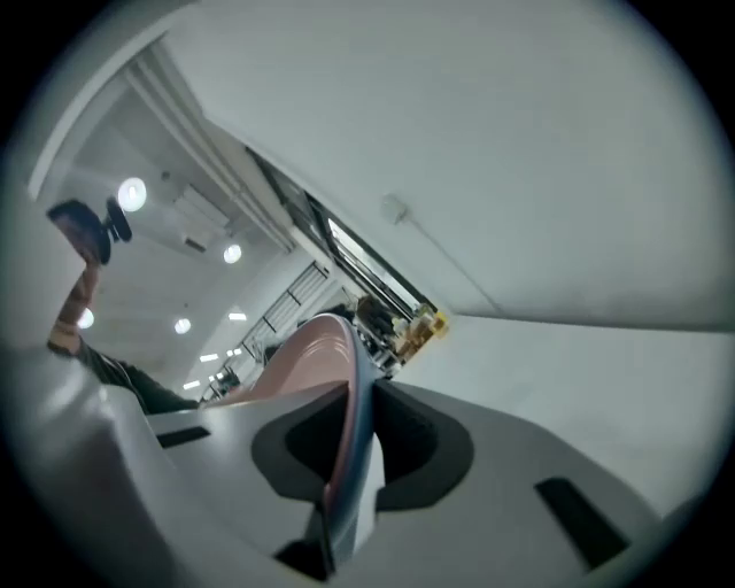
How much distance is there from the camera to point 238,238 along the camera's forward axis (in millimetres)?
4073

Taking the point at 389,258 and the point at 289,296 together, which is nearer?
the point at 389,258

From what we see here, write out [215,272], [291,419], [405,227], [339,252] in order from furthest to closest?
1. [215,272]
2. [339,252]
3. [405,227]
4. [291,419]

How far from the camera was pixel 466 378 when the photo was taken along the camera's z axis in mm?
413

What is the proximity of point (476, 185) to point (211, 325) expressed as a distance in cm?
686.4

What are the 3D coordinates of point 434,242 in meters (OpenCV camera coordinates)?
(0.221, -0.183, 0.561)

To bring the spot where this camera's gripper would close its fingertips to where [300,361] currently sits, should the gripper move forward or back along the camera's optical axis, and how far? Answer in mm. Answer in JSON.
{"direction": "forward", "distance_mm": 74}

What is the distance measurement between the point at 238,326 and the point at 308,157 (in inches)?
239.78

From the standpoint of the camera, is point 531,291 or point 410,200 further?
point 410,200

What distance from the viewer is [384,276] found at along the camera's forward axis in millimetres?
2394

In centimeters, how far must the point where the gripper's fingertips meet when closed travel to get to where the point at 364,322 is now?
377.1

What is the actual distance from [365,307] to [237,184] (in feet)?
12.473

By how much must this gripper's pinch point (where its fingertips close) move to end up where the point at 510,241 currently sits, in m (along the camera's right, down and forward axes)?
(0.329, -0.178, 0.219)

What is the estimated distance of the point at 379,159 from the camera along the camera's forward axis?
42.9 cm

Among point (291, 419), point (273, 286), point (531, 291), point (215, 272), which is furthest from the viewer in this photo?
point (273, 286)

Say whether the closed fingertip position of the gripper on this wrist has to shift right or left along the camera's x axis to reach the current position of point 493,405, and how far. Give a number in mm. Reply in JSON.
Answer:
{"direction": "right", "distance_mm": 260}

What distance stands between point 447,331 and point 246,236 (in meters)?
5.631

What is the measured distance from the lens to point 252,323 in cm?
504.5

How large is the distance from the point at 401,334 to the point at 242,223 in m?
5.191

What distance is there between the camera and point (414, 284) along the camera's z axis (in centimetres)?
95.1

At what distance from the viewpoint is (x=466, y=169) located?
0.919 feet

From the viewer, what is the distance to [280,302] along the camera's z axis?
541.0 centimetres

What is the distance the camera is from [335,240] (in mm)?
2970

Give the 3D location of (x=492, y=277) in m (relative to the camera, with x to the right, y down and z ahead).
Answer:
(0.366, -0.056, 0.457)

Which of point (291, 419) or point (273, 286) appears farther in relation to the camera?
point (273, 286)

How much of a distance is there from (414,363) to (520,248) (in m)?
0.656

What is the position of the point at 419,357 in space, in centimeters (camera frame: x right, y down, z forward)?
(23.6, 29.8, 78.8)
